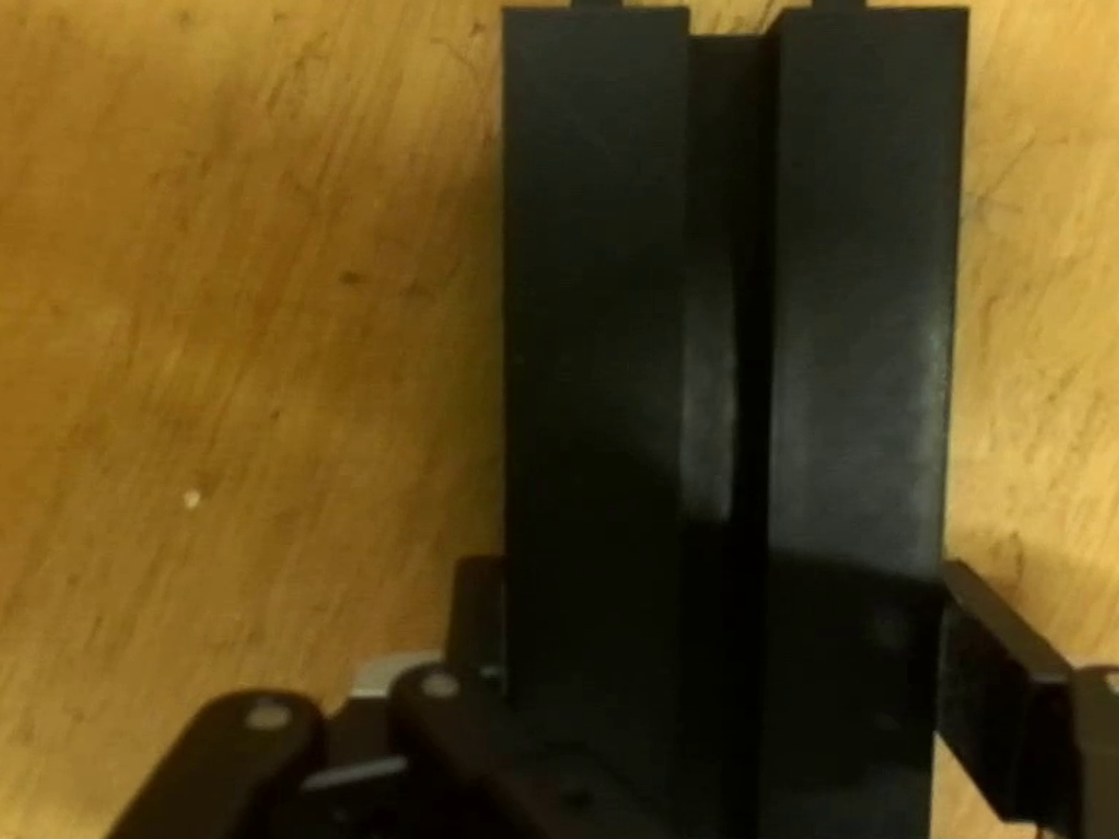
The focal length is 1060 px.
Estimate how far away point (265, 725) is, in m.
0.11
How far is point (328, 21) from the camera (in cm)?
16.8
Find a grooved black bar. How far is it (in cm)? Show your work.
Pixel: (870, 63)
Edges: (771, 423), (947, 427)
Apparent size = √((947 - 771)² + (427 - 423)²) = 176 px
True size ≈ 2.5 cm
Distance from the camera = focal length · true size / apparent size = 1060 · 2.5 / 176 = 15.1 cm
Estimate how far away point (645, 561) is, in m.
0.15
